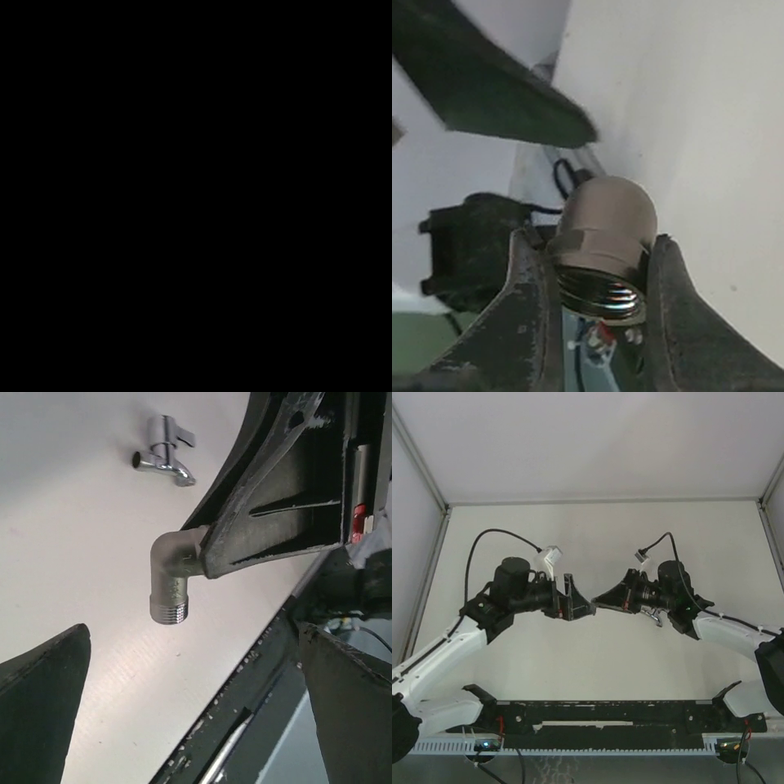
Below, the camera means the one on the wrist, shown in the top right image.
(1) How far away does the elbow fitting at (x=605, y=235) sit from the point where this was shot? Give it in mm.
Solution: 131mm
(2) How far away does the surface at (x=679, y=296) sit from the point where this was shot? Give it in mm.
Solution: 106mm
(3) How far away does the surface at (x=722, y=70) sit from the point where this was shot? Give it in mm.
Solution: 411mm
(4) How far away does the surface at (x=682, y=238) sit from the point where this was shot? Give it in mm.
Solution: 453mm
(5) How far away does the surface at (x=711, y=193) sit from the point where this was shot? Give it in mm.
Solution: 421mm
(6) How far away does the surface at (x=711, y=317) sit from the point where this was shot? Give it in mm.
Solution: 97mm
